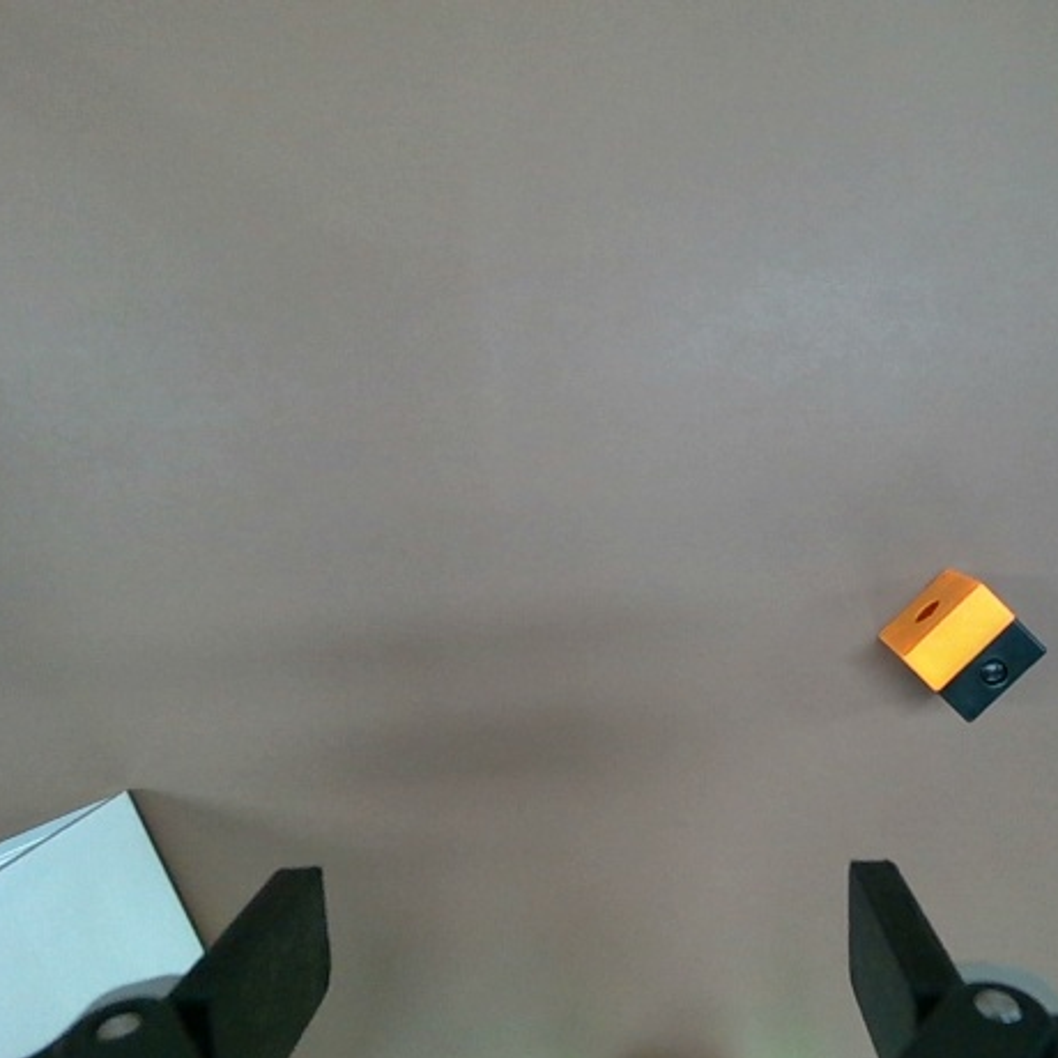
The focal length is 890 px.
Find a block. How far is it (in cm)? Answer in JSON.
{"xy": [955, 633], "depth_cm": 57.9}
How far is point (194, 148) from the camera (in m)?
0.63
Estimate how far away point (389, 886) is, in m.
0.69
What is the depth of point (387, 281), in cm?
63.5
